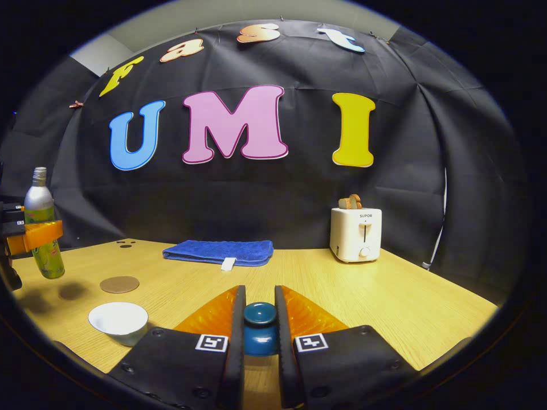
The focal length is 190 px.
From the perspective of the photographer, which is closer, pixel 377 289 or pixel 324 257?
pixel 377 289

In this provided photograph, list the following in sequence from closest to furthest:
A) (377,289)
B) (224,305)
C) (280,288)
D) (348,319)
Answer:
(224,305)
(280,288)
(348,319)
(377,289)

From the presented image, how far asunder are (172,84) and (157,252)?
81.3 centimetres

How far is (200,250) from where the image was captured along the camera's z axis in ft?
1.910

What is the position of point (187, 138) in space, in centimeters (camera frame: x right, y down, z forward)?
(-32.2, -29.5, 60.4)

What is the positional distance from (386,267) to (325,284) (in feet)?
0.651

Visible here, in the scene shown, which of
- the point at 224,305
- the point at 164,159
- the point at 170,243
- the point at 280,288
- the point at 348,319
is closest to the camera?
the point at 224,305

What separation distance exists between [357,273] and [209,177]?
0.597 metres

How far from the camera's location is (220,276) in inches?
16.39

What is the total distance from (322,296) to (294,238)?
1.278 ft

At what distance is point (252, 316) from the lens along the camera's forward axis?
96 millimetres

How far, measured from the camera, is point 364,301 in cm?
26.1

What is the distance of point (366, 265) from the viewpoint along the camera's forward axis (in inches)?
17.46

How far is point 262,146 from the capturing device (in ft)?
1.977

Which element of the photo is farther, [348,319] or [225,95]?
[225,95]

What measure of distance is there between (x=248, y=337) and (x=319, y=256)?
1.768 feet

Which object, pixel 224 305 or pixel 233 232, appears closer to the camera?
pixel 224 305

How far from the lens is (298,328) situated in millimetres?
76

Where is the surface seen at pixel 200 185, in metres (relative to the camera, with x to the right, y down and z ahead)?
(-0.273, -0.086, 0.650)

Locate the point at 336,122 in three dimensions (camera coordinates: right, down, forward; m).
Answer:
(0.226, -0.327, 0.559)

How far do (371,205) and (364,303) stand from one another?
0.455 meters

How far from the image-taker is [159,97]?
0.549m

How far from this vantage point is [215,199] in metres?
0.663
